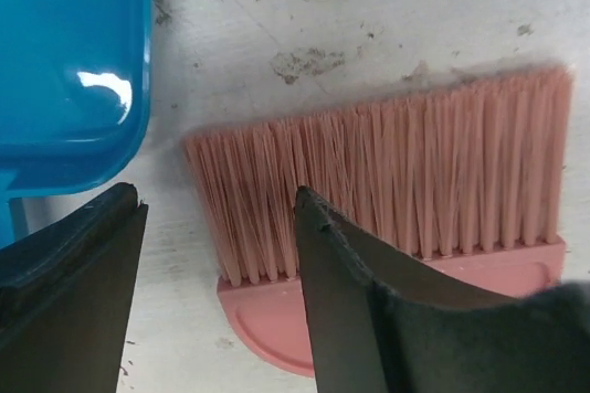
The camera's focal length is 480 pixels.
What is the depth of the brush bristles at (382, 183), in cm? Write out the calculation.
True size ≈ 11.8 cm
Edge pixels: (209, 214), (563, 151)
Size in the image = sqrt((563 - 209)^2 + (214 - 151)^2) = 360 px
Distance from the camera = focal length * true size / size in the image = 480 * 11.8 / 360 = 15.7 cm
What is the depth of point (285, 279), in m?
0.175
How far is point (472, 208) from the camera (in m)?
0.156
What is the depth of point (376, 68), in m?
0.150
